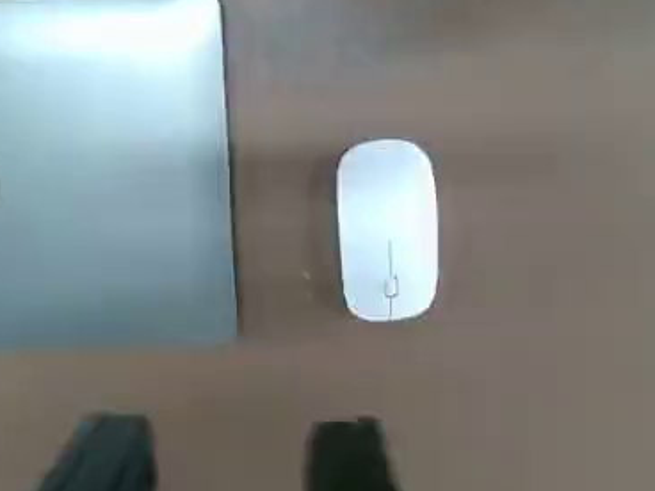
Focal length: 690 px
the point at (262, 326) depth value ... 438 mm
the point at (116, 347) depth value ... 433 mm
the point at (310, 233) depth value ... 424 mm
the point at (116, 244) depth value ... 410 mm
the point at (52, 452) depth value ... 450 mm
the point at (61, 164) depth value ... 394 mm
